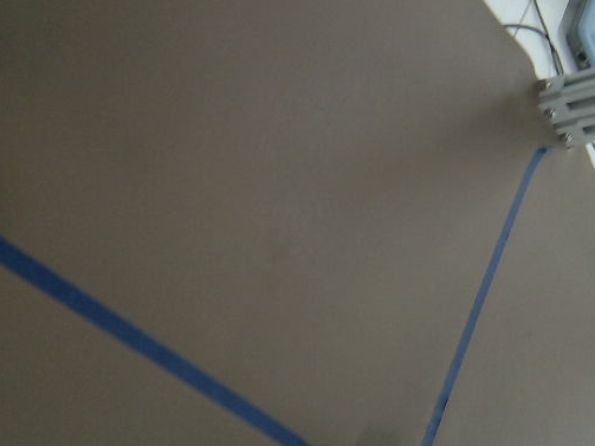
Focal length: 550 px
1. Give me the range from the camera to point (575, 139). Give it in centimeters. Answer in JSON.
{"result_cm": 51.4}
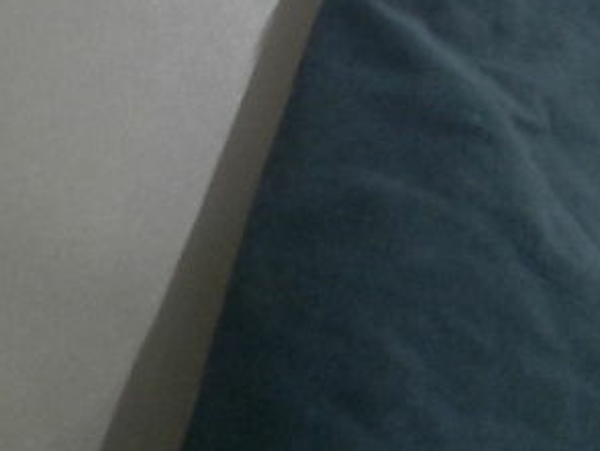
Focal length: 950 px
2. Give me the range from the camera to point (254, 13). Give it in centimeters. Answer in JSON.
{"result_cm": 20.8}
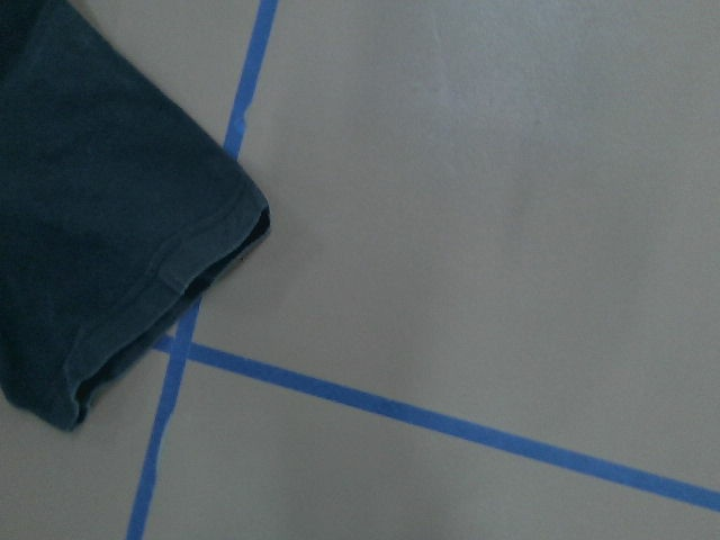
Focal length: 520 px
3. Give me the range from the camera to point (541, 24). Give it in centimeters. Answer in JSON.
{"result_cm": 27.3}
